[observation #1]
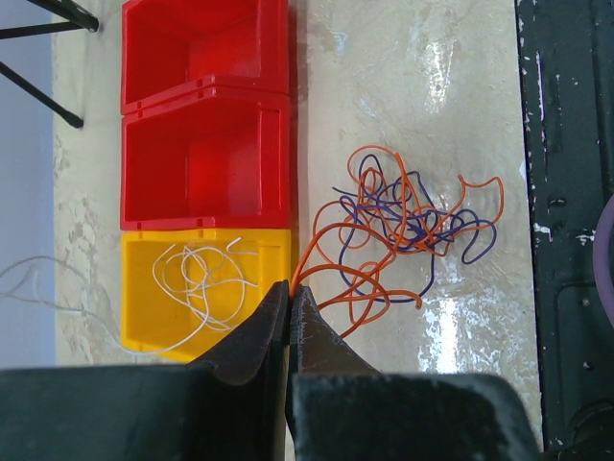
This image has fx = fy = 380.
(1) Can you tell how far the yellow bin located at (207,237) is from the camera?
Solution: 31.9 cm.
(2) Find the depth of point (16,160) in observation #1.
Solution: 62.3 cm.
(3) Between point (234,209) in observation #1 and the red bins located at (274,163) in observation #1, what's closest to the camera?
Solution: The red bins located at (274,163) in observation #1.
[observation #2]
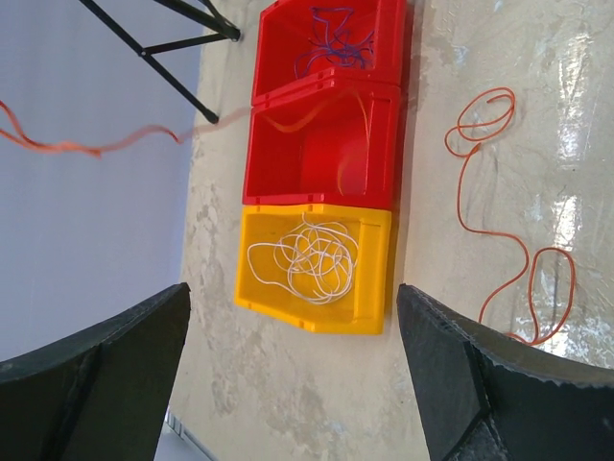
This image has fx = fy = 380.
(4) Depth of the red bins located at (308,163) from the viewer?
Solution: 48.7 cm.
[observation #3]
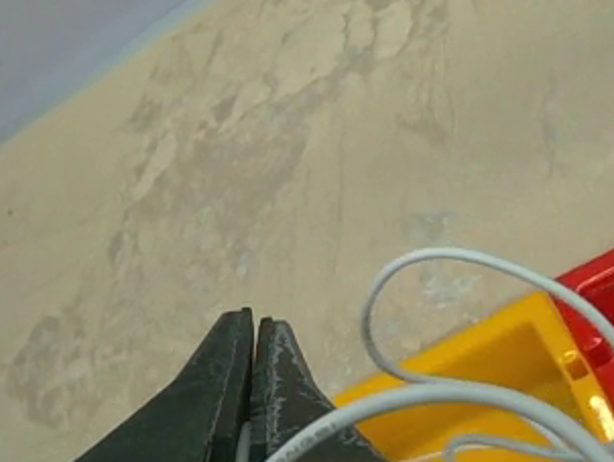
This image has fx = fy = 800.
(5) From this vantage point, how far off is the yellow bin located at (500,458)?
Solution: 36.7 cm.
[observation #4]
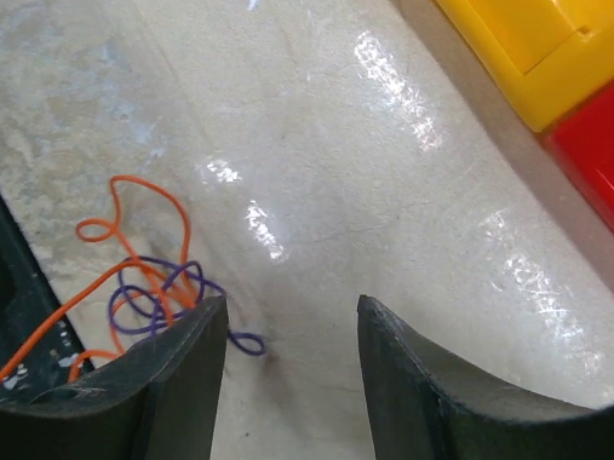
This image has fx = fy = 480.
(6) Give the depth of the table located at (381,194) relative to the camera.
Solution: 17.8 cm.
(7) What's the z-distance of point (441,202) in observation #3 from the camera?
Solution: 43.3 cm.
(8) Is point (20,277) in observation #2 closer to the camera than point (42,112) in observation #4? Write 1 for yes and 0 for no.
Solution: 0
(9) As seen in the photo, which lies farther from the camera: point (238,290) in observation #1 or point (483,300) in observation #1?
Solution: Point (238,290) in observation #1.
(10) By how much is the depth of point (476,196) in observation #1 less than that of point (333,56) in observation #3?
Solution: 22.4 cm.
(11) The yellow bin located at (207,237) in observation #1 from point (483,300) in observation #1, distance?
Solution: 22.6 cm.
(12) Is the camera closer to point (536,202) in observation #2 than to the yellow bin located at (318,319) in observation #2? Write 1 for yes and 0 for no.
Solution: 1
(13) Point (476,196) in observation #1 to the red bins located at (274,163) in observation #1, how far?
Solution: 16.9 cm.
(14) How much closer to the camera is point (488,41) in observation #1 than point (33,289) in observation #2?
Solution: 35.1 cm.
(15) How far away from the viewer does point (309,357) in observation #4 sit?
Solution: 18.0 cm.
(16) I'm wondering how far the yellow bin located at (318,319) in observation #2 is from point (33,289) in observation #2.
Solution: 54.5 cm.
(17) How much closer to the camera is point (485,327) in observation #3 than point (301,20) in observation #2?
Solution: 13.1 cm.
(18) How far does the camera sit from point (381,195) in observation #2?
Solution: 35.6 cm.
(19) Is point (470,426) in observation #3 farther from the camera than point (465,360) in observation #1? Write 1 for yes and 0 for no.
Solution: 1
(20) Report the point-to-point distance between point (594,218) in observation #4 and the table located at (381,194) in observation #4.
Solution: 7.2 cm.
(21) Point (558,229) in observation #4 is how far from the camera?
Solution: 16.5 cm.
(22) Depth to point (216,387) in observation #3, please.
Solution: 10.3 cm.
